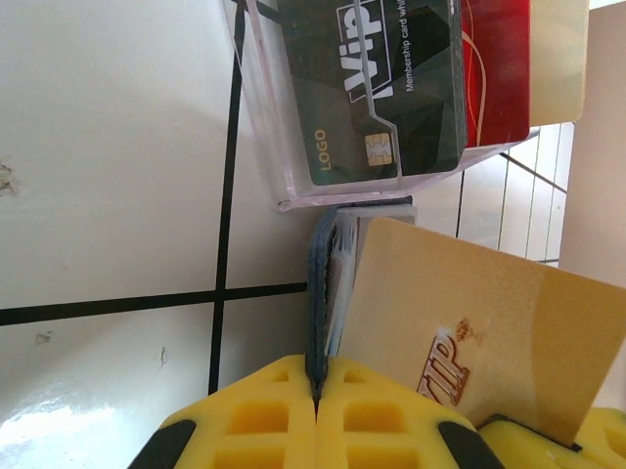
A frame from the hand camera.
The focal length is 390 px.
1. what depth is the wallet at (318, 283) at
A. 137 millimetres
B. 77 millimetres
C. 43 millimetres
B
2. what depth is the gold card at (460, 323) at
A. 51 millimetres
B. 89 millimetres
B
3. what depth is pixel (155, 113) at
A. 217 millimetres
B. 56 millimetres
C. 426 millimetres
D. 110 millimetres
D
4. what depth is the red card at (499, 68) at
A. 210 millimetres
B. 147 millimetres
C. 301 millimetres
B
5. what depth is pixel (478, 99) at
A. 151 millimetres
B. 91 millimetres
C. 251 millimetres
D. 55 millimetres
A
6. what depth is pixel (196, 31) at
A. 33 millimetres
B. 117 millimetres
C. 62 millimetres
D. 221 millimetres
B
